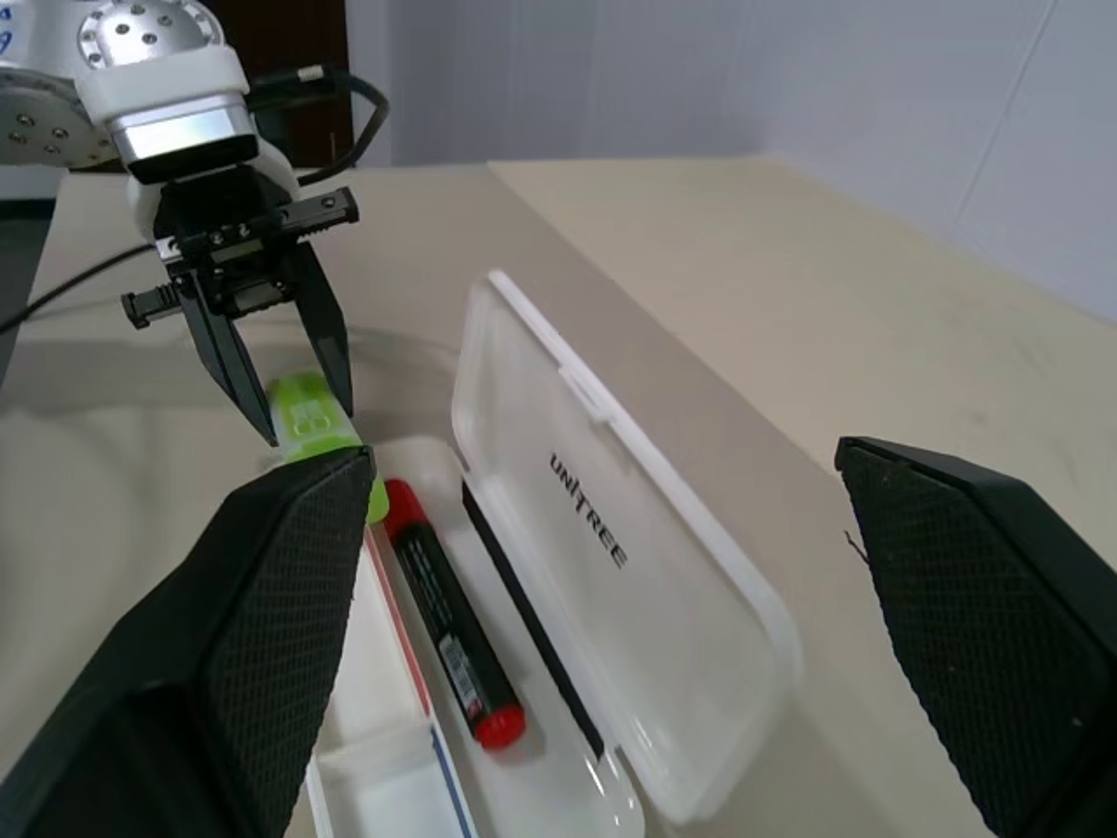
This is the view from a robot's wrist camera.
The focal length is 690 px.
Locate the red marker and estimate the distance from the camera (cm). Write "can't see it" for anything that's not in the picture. column 444, row 622, 22.3 cm
